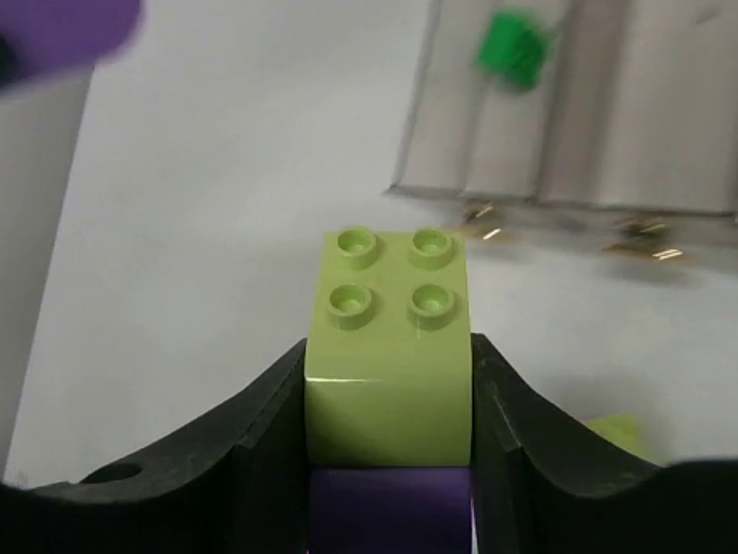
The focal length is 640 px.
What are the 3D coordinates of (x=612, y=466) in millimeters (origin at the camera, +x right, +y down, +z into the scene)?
(28, 22, 71)

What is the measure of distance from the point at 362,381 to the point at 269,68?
42.7 centimetres

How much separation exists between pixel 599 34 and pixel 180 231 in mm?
373

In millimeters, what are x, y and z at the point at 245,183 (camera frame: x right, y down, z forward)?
(-95, -73, 497)

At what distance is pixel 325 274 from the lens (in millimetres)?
135

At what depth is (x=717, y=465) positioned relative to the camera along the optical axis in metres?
0.03

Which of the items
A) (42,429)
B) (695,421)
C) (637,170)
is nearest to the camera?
(695,421)

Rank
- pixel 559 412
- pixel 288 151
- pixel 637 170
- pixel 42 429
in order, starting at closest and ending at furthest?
pixel 559 412 → pixel 637 170 → pixel 288 151 → pixel 42 429

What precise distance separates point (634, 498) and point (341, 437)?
0.09 m

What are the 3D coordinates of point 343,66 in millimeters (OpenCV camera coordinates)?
(-18, -147, 443)

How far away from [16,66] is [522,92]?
25.1 cm

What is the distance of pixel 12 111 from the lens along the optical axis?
0.74 metres

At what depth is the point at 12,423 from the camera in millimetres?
781

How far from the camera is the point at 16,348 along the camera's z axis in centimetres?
77.6

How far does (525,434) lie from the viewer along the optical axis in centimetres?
8.5

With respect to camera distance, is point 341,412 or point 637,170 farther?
point 637,170

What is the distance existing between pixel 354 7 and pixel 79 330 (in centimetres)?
41.7

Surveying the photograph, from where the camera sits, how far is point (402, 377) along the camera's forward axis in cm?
11.7

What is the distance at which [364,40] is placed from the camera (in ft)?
1.42

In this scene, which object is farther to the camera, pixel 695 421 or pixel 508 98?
pixel 508 98

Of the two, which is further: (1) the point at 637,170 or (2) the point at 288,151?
(2) the point at 288,151

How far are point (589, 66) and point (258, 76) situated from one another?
0.28 metres

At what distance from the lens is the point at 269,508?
9.0cm
